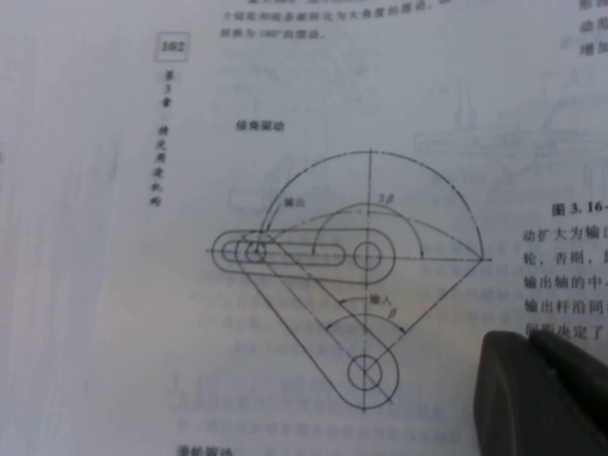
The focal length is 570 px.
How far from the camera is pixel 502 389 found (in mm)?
94

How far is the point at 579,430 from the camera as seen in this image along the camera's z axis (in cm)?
7.7

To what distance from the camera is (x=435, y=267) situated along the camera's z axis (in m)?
0.140

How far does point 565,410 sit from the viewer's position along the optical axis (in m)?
0.082

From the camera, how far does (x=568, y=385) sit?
0.094 meters

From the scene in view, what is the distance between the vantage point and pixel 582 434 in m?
0.076

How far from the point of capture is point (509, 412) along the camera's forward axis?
0.085m

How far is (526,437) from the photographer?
75mm
